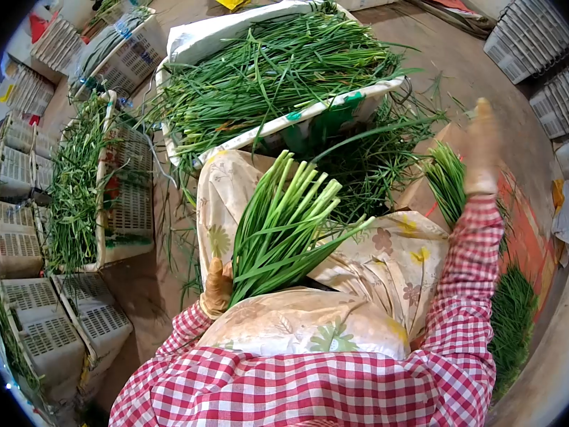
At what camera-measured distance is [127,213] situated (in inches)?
26.49

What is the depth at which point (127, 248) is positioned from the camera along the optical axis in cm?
65.3

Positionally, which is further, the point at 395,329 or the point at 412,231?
the point at 412,231

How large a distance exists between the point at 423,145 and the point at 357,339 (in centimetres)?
72.8

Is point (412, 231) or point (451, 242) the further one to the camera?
point (412, 231)

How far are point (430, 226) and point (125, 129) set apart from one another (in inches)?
42.79

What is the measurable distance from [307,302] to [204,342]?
140 millimetres

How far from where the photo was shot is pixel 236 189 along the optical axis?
40.3 cm

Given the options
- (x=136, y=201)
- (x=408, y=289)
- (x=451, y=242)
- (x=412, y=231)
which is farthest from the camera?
(x=136, y=201)

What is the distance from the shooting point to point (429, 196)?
0.495 metres

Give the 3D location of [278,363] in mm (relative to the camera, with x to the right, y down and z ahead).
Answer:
(-6, 127, 154)

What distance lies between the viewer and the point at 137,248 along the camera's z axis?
2.382ft

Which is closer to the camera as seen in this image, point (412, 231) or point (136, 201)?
point (412, 231)

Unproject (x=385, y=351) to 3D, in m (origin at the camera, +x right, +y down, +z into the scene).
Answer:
(0.110, 0.153, 0.187)

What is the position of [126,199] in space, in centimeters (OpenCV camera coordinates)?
(-60.7, -5.3, 67.9)

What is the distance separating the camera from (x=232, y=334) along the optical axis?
8.24 inches

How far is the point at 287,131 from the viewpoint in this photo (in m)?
0.555

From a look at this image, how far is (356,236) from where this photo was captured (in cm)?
65.2

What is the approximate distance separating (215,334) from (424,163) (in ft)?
2.004

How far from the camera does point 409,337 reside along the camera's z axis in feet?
1.159

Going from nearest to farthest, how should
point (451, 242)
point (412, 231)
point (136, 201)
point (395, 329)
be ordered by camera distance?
1. point (395, 329)
2. point (451, 242)
3. point (412, 231)
4. point (136, 201)

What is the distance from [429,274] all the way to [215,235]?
446 millimetres

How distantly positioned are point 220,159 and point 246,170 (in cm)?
6.0
